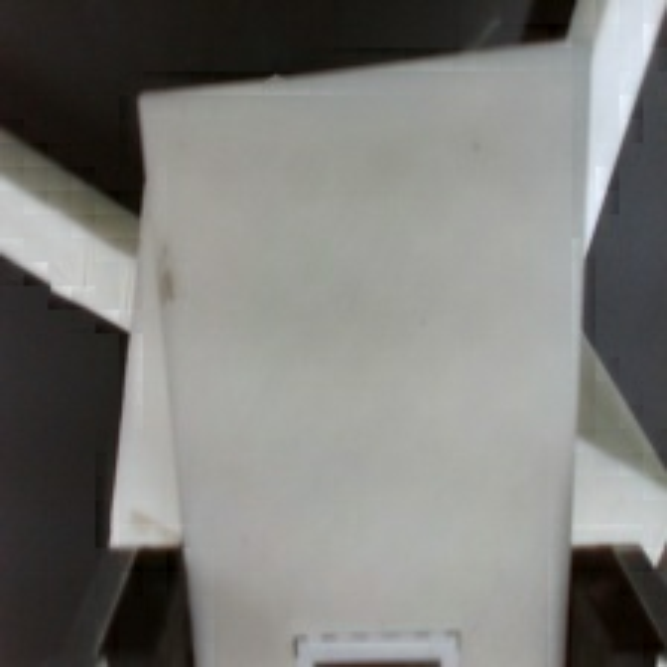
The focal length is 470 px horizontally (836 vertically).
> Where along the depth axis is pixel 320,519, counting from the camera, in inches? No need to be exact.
3 inches
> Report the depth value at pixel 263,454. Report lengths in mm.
72 millimetres
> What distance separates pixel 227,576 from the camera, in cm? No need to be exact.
8 centimetres
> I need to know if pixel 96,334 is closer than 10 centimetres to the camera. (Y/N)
N
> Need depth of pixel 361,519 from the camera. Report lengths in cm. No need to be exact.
7 centimetres
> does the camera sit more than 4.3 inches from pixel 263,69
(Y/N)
Y
